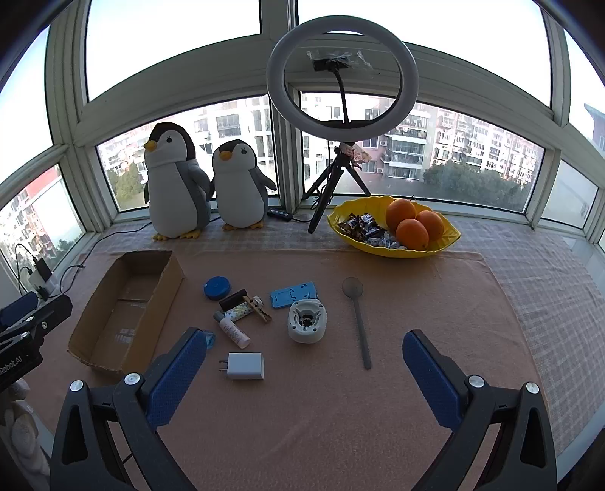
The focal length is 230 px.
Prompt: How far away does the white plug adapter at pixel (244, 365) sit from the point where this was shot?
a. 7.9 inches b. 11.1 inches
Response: b.

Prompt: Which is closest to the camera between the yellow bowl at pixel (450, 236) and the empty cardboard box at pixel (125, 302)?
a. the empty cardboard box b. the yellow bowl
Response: a.

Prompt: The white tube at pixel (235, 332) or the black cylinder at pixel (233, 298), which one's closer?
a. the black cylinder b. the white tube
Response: b.

